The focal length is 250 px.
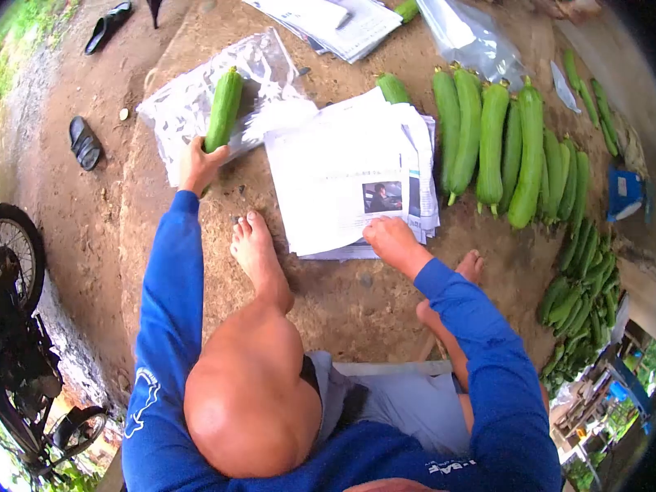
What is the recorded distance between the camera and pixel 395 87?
431mm

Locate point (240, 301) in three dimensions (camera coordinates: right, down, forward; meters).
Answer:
(-0.235, 0.150, 0.639)

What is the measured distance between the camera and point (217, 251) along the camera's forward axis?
1.926 ft

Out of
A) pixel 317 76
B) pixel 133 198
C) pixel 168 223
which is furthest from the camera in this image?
pixel 133 198

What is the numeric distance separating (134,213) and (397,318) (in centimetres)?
80.0

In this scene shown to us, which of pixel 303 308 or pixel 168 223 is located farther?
pixel 303 308

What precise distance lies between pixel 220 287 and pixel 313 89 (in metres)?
0.540

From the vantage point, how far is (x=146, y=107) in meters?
0.449

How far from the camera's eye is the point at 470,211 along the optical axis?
599mm

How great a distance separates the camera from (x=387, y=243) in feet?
1.500

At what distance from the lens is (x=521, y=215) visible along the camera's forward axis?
439mm

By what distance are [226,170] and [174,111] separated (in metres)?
0.217

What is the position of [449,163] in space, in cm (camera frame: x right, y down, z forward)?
(26.8, -18.2, 49.0)

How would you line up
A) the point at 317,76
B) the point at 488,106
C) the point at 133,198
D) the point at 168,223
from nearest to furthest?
the point at 168,223 → the point at 488,106 → the point at 317,76 → the point at 133,198

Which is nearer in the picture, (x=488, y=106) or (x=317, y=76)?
(x=488, y=106)

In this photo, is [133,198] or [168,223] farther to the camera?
[133,198]

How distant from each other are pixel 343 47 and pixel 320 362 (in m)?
0.609

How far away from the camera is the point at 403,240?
0.447 metres

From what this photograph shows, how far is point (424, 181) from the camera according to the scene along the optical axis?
0.485 m

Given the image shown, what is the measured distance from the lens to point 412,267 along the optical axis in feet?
1.407

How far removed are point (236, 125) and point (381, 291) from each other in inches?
21.17

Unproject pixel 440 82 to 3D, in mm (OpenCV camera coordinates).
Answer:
(265, -374, 447)

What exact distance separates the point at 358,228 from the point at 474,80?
452mm
